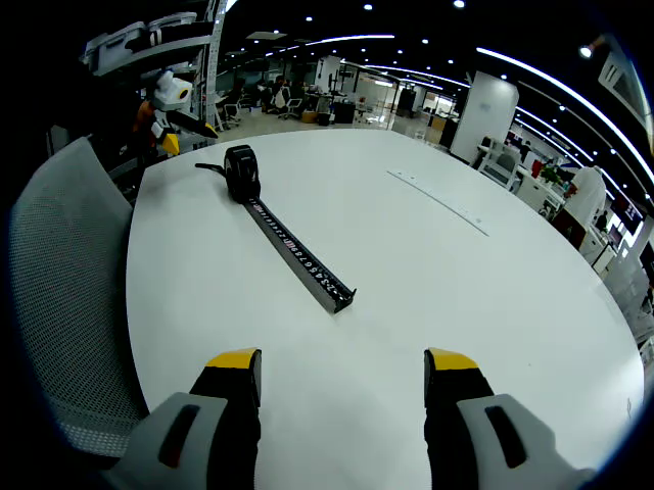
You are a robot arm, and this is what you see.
Which sits in front relative to the camera, the spot at 299,280 or the spot at 208,194? Answer: the spot at 299,280
Okay, the spot at 279,411 versus the spot at 310,313: which one's closer to the camera? Answer: the spot at 279,411
More than 30 centimeters between the camera and the spot at 489,374? Yes or no? Answer: no
what is distance of the spot at 383,86 to the camera
I need it in centimetres. Answer: 468.1 centimeters
